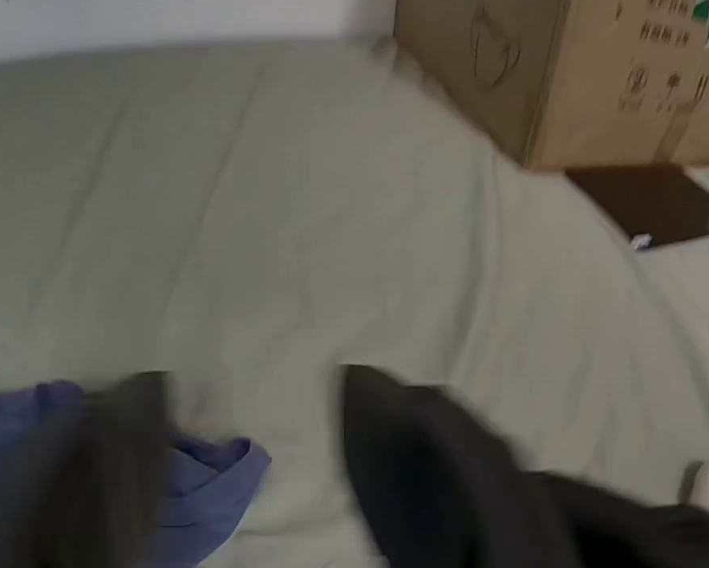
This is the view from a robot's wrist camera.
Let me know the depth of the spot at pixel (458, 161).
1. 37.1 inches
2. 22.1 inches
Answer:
2
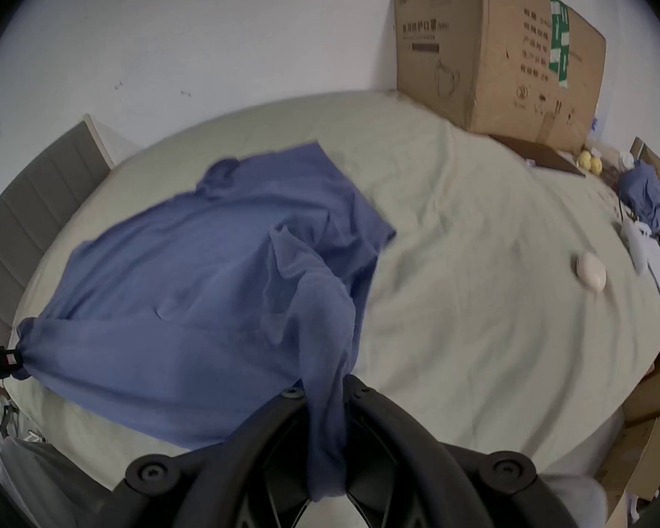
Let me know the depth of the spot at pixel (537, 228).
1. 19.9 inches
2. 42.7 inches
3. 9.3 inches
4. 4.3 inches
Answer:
3
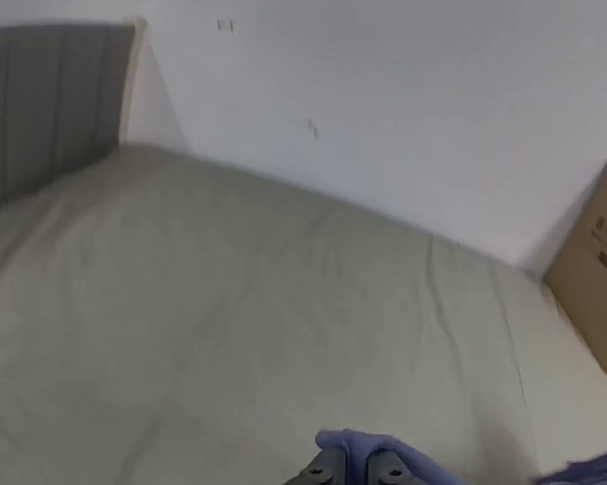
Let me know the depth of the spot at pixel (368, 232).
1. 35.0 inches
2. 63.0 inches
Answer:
1
